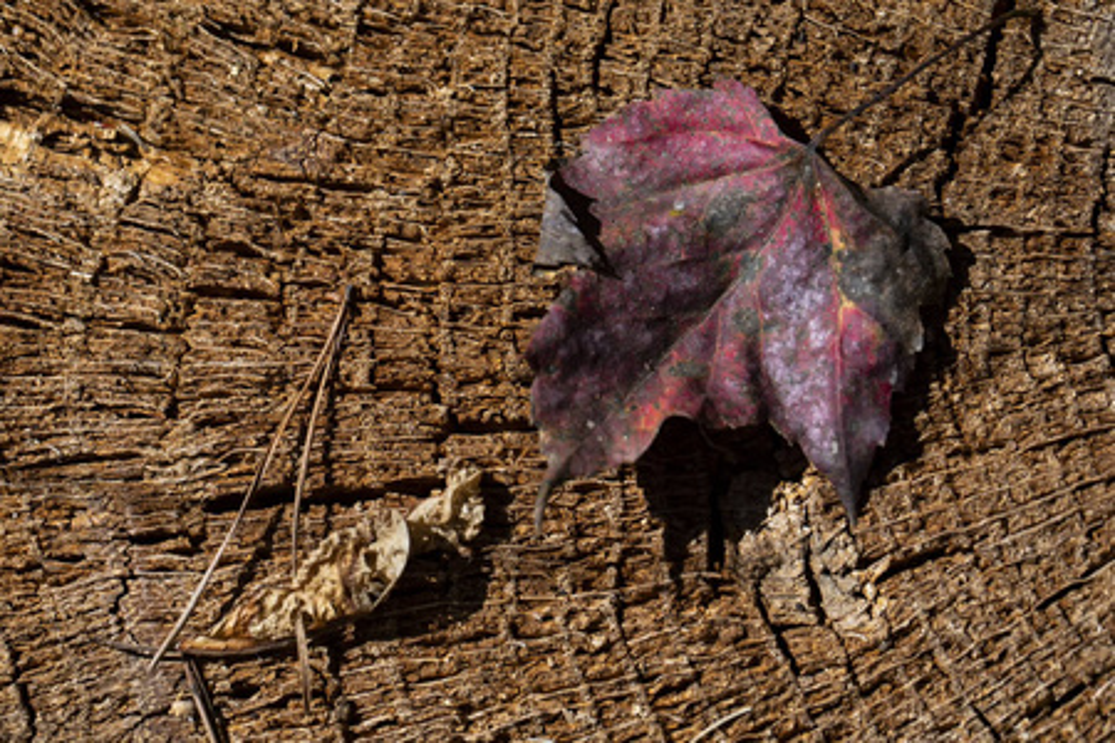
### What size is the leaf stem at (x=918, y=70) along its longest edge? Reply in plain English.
Best guess, 1.7in.

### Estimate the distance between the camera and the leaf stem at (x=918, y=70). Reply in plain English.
The depth is 8.9in.

